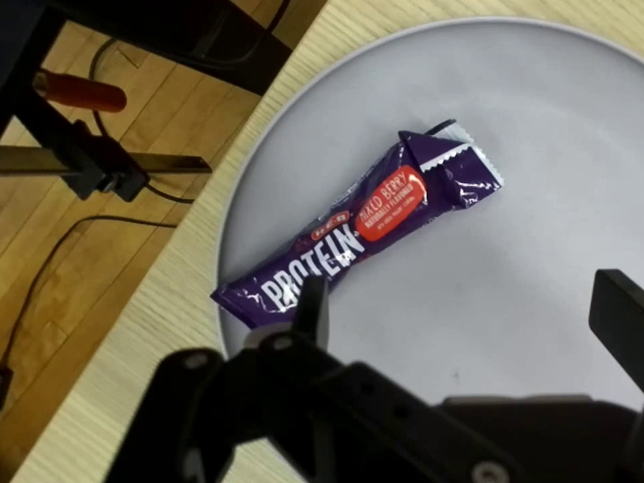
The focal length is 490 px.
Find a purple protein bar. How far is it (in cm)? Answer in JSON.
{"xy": [369, 221], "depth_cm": 22.5}
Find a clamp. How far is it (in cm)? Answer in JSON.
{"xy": [96, 164], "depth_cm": 28.7}
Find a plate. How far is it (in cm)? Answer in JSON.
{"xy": [572, 201], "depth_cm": 23.9}
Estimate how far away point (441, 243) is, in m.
0.25
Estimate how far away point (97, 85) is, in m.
0.35
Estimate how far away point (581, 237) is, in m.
0.24
